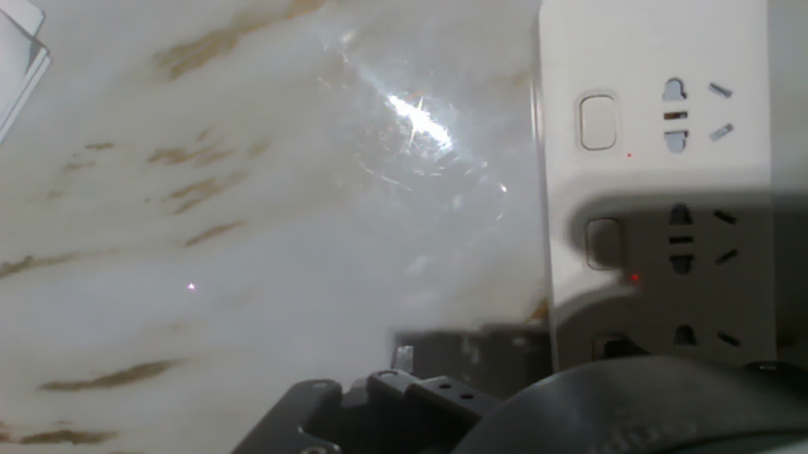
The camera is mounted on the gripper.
- In image pixels, stepping by dx = x of the buttons near (597, 122) minus x of the power strip moves you which way, left or right?
= left
- If you number the objects in this photo along a horizontal line so that the power strip gets a smaller number than the buttons near (597, 122), do you start counting from the right or left?
= right
